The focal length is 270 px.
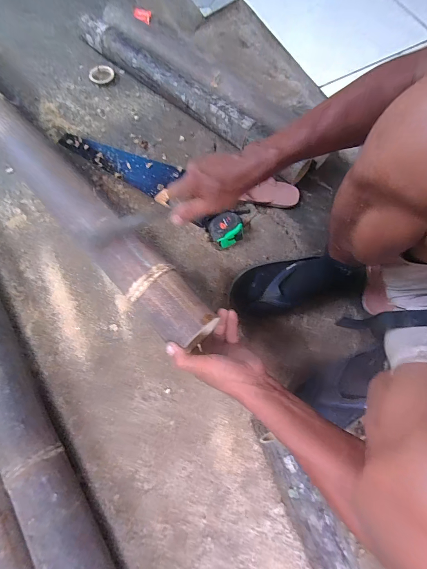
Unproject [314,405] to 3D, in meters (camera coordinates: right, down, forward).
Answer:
(0.189, 0.226, 0.514)

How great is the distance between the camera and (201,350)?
0.43 meters

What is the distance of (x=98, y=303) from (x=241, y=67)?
2.468ft

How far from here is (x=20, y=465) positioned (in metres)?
0.42

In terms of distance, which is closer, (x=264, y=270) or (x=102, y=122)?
(x=264, y=270)

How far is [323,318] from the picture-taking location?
0.59m

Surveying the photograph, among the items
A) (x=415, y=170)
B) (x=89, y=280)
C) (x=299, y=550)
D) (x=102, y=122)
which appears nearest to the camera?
(x=415, y=170)

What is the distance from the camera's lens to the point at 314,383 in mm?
532

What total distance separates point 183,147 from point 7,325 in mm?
575

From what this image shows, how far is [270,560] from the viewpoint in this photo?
0.47 metres

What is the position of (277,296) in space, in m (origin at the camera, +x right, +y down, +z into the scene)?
(0.127, 0.024, 0.543)

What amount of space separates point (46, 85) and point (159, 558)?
44.16 inches

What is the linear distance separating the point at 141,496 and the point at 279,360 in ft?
1.17

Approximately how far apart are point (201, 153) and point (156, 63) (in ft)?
0.80

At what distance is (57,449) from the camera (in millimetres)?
464

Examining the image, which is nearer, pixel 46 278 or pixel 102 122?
pixel 46 278

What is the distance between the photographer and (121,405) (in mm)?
538

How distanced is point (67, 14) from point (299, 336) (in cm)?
114.3

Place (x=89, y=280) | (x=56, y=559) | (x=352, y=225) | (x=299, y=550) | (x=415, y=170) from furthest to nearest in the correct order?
(x=89, y=280)
(x=299, y=550)
(x=56, y=559)
(x=352, y=225)
(x=415, y=170)

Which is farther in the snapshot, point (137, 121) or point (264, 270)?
point (137, 121)

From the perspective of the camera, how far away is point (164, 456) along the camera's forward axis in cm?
51.4

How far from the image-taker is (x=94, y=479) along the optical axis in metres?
0.50

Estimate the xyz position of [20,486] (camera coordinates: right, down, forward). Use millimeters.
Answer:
(-294, 308, 417)
